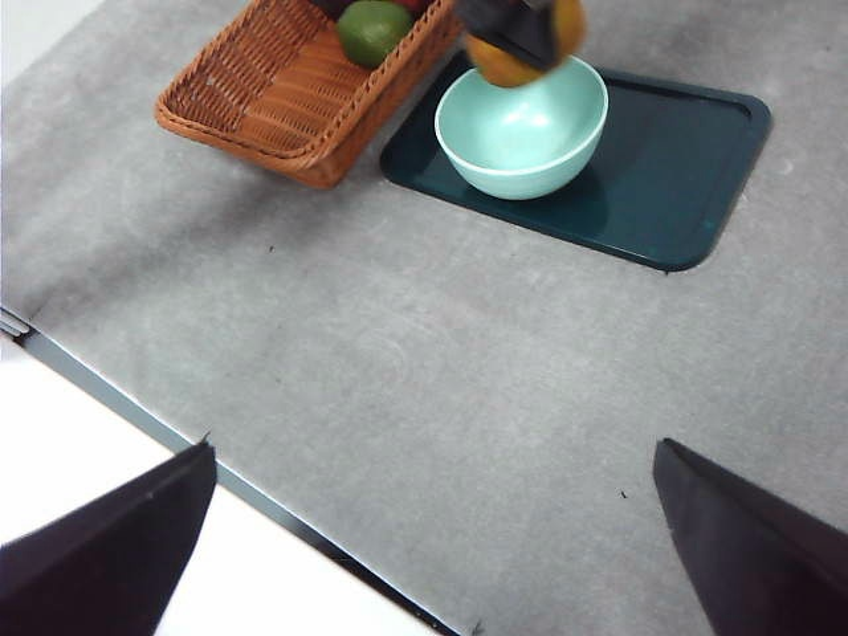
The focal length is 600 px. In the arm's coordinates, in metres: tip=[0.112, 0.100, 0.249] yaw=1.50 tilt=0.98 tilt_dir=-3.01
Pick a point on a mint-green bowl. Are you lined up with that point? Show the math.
Mint-green bowl: at (520, 142)
Where the gripper would land if it went straight down: (556, 613)
Offset right in the image: about 0.009 m (measured parallel to the ground, though from here the point appears left of the landing spot)
Offset up in the image: about 0.328 m
Image right, in the arm's axes = (cos(yaw), sin(yaw)) = (cos(1.50), sin(1.50)) = (0.071, 0.997)
Image up, in the arm's axes = (-sin(yaw), cos(yaw)) = (-0.997, 0.071)
Move = offset right * image right + offset up * image up = 0.009 * (0.071, 0.997) + 0.328 * (-0.997, 0.071) = (-0.326, 0.032) m
Goal = tip + move = (0.112, 0.100) + (-0.326, 0.032) = (-0.214, 0.132) m
Length of the move = sqrt((-0.326)^2 + 0.032^2) = 0.328 m
Lined up (within 0.02 m)? 0.328 >= 0.02, so no
